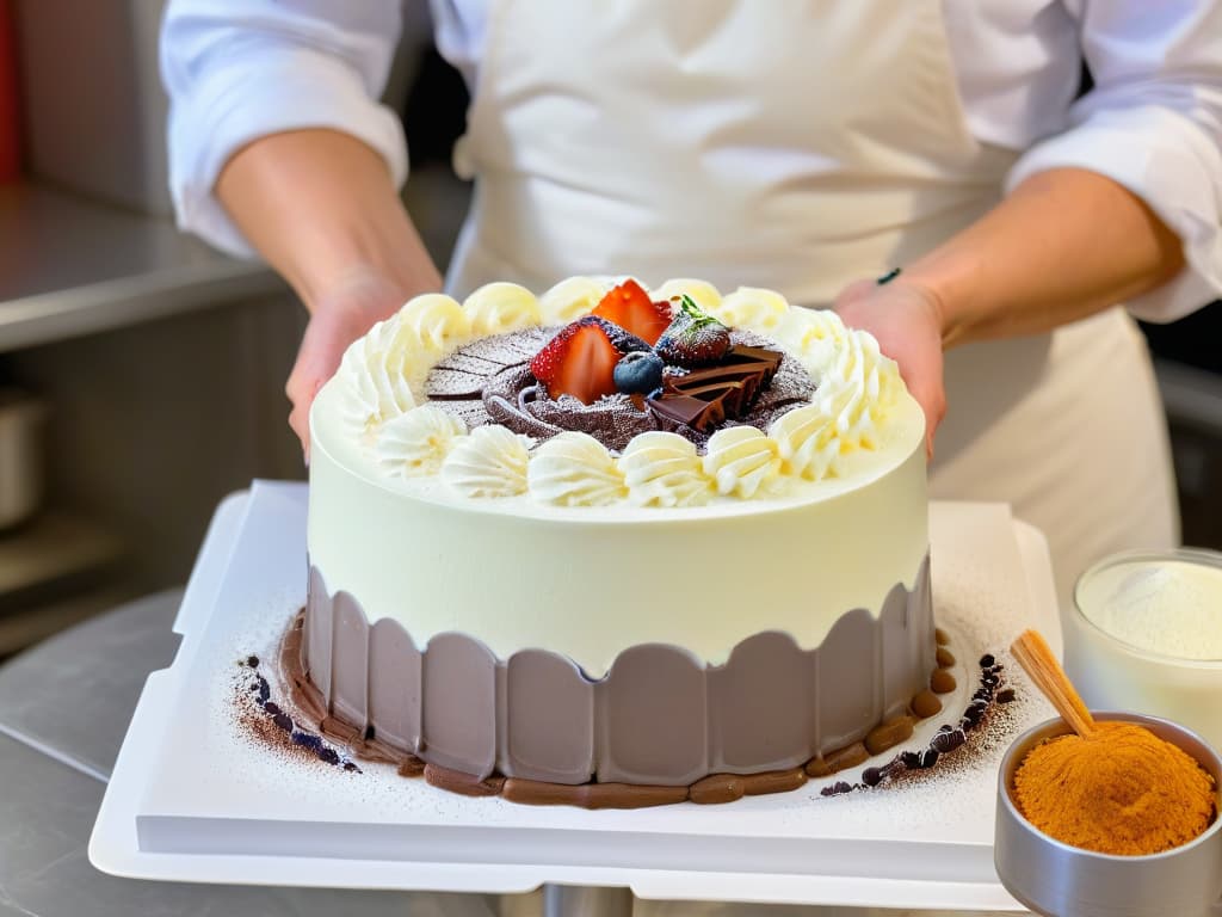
Next: overall length of the chocolate shard at x=718, y=388. Answer in cm. Number only.

5.5

how far away is the layered cake at x=619, y=542 from the camera in this shot
Answer in cm. Number only.

95.3

From this photo, how wide is the wooden stick at x=1053, y=681, in cm? Number only.

1.1

Teleop here, how wide is the chocolate shard at x=718, y=388 so I can set the jaws, in cm? Number only.

2.3

From this photo, how wide is the layered cake at x=619, y=542, in cm? Number only.

23.9

Would the strawberry slice at x=579, y=361 go between two walls 1.4 cm apart?

No

